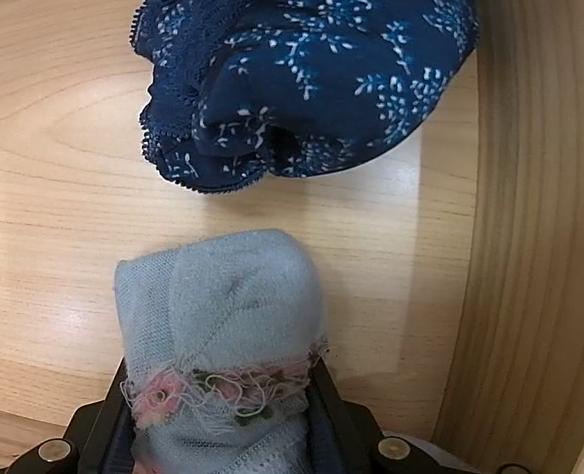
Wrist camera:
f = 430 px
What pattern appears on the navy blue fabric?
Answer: The navy blue fabric bears a pattern of small sprigs in white and light blue.
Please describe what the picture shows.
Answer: The picture shows a rolled grayish-blue cloth item at a black gripper and a dark blue patterned garment with decorative edging, both over a light wood-grain surface.
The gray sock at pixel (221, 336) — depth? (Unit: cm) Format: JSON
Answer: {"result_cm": 9.9}
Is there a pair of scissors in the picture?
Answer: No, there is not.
